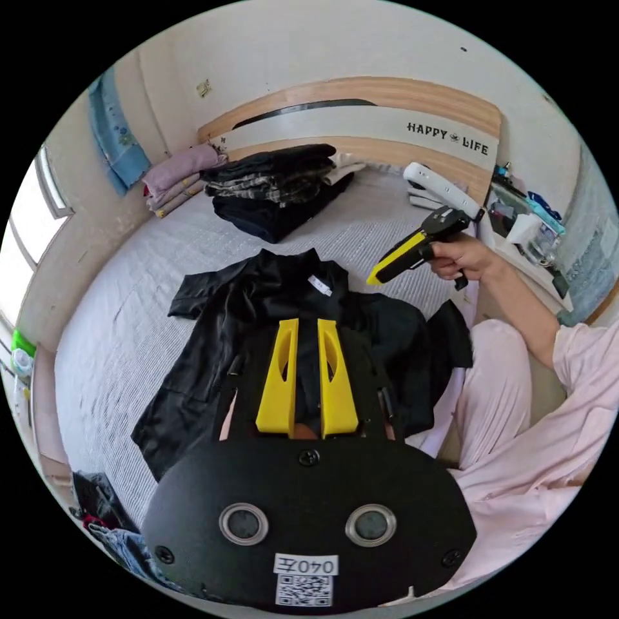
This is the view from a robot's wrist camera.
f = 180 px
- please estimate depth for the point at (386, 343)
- Approx. 29.4 cm.
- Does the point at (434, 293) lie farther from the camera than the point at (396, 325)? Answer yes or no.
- Yes.
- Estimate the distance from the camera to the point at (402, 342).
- Approx. 28.5 cm.
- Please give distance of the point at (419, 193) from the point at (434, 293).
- Approx. 48.9 cm.
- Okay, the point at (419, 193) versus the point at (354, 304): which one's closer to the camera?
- The point at (354, 304).
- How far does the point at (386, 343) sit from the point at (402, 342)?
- Approx. 2.8 cm.
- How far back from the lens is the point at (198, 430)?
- Approx. 26.1 cm.
